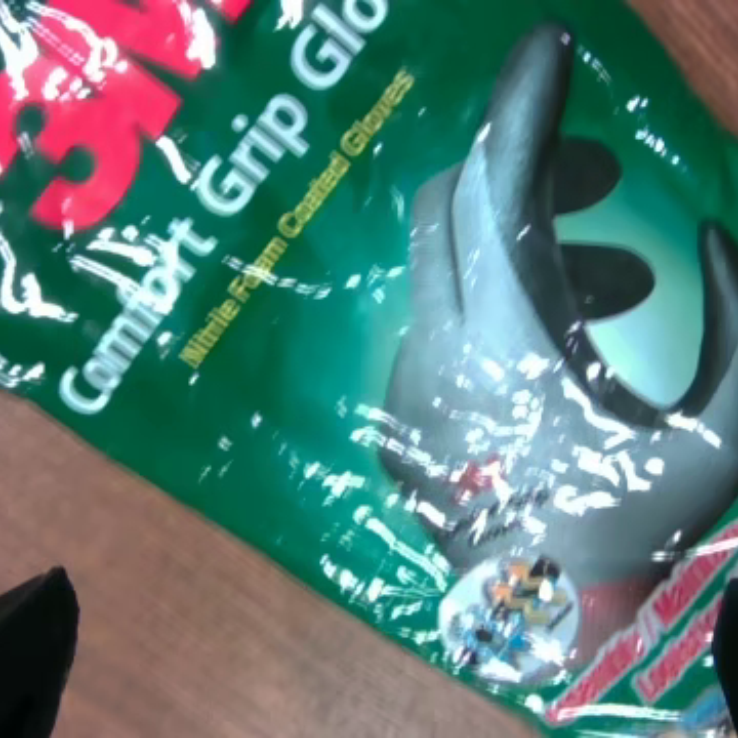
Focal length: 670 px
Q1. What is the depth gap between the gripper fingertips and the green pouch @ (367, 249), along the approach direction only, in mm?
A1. Approximately 53 mm.

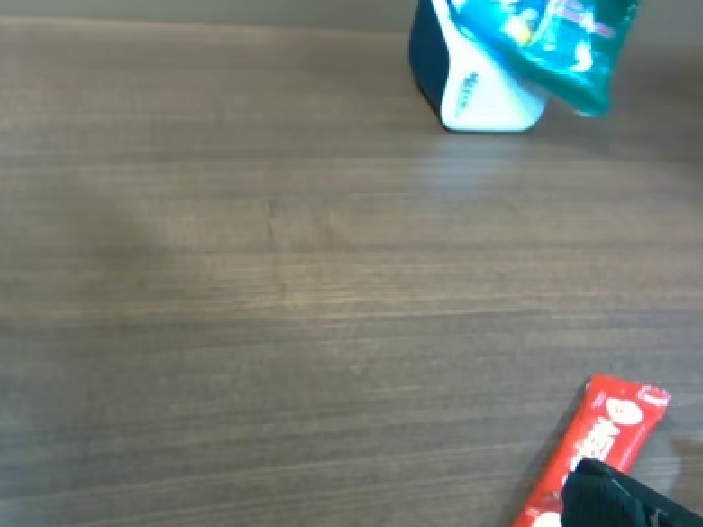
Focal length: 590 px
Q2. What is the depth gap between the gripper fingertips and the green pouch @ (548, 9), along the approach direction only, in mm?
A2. Approximately 385 mm.

